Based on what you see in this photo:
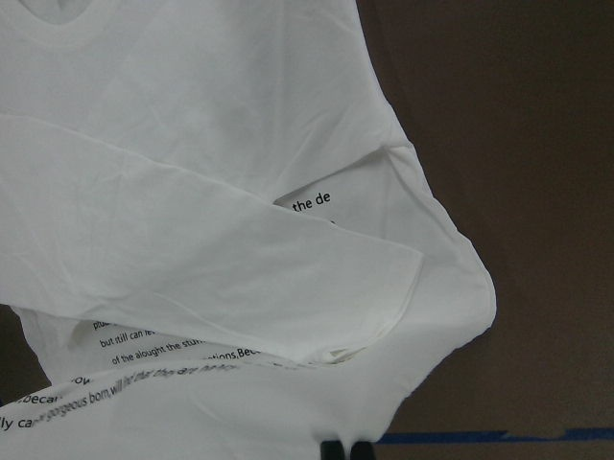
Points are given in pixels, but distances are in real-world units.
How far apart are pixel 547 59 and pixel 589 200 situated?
0.325 ft

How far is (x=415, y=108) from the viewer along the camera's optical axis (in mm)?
328

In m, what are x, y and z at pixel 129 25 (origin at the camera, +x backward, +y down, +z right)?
(-0.396, -0.182, -0.160)

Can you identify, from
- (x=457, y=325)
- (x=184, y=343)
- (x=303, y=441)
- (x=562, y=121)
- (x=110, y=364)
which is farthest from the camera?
(x=110, y=364)

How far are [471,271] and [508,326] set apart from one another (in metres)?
0.05

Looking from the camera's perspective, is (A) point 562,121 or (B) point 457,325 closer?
(A) point 562,121

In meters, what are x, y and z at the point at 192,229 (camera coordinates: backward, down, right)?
(-0.421, 0.001, -0.110)

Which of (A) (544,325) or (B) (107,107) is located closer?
(A) (544,325)

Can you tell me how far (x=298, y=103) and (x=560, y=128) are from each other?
190 mm

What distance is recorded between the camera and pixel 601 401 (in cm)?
32.6

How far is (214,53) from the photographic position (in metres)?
0.37

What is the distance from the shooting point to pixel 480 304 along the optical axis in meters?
0.34

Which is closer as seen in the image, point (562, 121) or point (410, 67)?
point (562, 121)

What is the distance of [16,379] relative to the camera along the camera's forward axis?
571 millimetres

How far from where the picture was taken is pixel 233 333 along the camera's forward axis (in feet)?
1.41

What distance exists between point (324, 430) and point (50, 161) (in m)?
0.42

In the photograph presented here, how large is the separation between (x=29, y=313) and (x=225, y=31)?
1.354ft

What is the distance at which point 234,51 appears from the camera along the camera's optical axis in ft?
1.20

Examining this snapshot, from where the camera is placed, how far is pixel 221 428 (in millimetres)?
234

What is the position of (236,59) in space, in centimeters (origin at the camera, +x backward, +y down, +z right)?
(-36.6, -13.9, -5.9)

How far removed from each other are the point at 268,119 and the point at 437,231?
0.17 m

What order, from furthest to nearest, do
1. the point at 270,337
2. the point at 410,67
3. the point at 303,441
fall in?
the point at 270,337 > the point at 410,67 > the point at 303,441

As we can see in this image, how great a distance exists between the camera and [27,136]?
1.541ft
